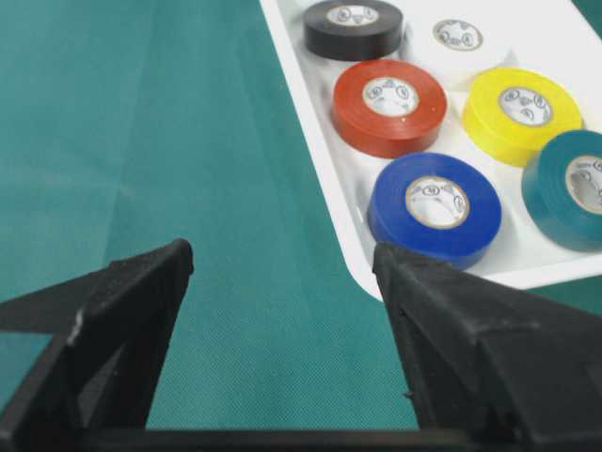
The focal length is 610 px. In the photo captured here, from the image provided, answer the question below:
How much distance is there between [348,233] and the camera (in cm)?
31.1

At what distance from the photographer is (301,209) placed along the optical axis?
1.201 feet

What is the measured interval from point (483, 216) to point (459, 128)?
9.0 centimetres

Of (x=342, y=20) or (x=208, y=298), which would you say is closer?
(x=208, y=298)

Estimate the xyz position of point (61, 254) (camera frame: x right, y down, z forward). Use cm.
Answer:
(-13.1, 1.1, 34.0)

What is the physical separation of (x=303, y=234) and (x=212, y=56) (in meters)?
0.167

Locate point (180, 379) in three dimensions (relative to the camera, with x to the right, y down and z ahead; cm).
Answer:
(-5.8, 7.1, 30.2)

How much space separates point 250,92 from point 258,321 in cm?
17.6

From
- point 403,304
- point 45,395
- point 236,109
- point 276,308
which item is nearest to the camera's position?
point 45,395

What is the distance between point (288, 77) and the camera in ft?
1.230

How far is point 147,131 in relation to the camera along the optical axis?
39.7 centimetres

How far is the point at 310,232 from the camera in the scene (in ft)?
1.171

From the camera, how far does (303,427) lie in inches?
11.50

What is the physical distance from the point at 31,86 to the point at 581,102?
0.376 meters

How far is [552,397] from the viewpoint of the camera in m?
0.079

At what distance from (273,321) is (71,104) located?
0.686 ft

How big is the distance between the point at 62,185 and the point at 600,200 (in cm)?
32.2

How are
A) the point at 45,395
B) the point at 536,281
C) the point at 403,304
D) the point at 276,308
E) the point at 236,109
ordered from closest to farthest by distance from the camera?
the point at 45,395
the point at 403,304
the point at 536,281
the point at 276,308
the point at 236,109

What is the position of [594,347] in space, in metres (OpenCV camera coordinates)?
(0.041, 0.016, 0.084)

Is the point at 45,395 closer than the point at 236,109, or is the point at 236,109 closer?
the point at 45,395

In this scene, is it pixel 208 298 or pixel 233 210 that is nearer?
pixel 208 298

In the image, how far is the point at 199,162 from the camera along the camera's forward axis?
38.3 cm

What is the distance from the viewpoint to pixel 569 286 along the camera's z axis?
0.349 meters
